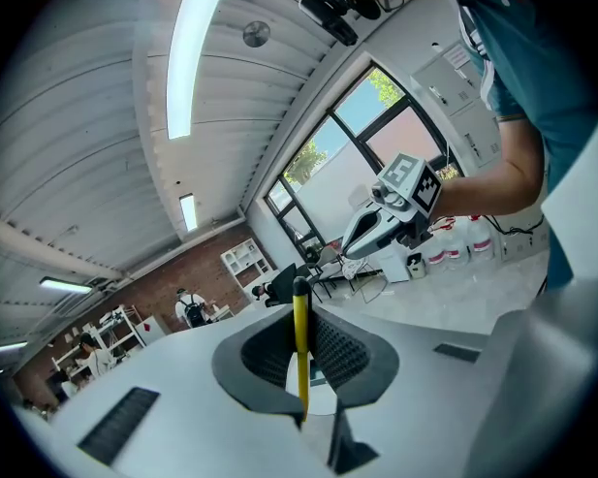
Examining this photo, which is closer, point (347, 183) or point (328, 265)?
point (347, 183)

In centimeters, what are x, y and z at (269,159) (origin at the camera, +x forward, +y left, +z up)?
(292.5, 64.4, 173.8)

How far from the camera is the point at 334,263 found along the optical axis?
10.931ft

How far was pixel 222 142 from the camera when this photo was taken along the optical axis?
192.4cm

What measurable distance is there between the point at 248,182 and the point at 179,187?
6.162 feet

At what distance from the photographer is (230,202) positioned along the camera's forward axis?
4.06 meters

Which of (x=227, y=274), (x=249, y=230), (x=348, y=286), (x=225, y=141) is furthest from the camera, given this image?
(x=249, y=230)

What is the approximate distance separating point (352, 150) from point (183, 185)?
3.10 meters

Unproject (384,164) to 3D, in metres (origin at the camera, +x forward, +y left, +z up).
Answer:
(2.031, -1.401, 1.228)

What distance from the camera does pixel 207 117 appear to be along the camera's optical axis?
4.498ft

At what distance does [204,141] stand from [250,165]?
142.8 cm

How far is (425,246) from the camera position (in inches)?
63.18

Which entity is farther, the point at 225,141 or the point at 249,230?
the point at 249,230

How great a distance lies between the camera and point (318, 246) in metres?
4.01

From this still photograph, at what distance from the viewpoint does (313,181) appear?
10.220 ft

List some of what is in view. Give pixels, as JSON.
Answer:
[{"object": "yellow pencil", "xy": [299, 349]}]

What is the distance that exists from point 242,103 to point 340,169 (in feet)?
6.49

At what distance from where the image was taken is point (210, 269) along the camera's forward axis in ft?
13.60
